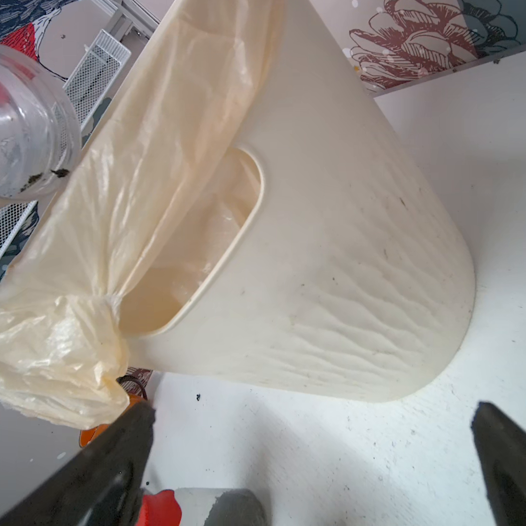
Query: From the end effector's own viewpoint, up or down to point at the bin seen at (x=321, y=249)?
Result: up
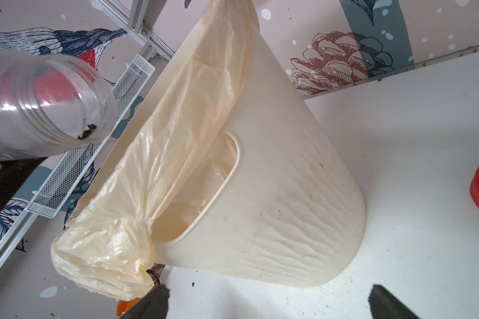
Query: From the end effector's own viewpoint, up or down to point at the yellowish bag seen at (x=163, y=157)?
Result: up
